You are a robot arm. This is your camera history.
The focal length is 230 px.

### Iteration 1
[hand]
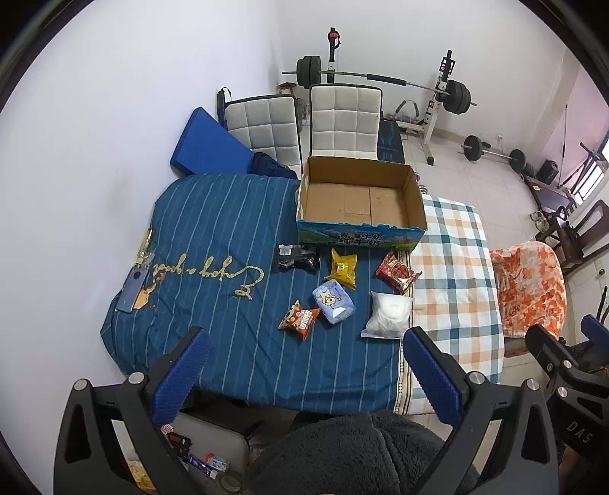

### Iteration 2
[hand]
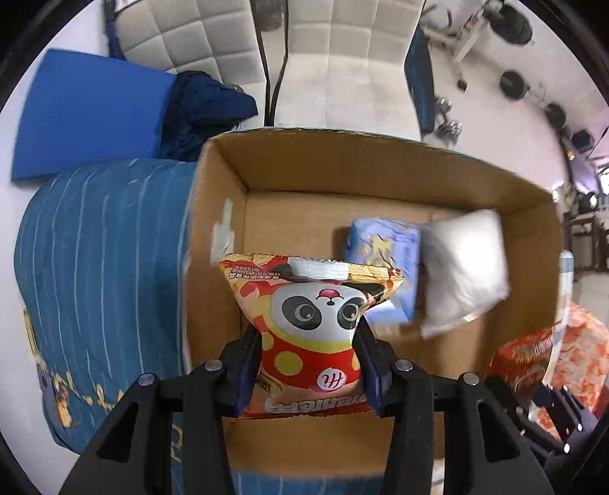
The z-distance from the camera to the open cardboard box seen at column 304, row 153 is 6 inches.
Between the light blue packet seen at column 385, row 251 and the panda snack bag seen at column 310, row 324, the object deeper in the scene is the light blue packet.
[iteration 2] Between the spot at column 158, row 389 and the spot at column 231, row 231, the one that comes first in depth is the spot at column 158, row 389.
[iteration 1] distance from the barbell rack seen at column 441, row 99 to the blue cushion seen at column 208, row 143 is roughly 76 inches
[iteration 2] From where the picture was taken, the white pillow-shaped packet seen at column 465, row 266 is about 7 inches away.
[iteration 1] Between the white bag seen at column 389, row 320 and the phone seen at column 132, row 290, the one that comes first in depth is the white bag.
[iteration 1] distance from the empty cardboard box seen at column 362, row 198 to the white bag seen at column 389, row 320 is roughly 16 inches
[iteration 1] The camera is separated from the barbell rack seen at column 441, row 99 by 57 inches.
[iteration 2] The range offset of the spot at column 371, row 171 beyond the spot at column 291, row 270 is 3 inches.
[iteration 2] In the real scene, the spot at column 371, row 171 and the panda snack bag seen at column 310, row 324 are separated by 6 inches, point to point.
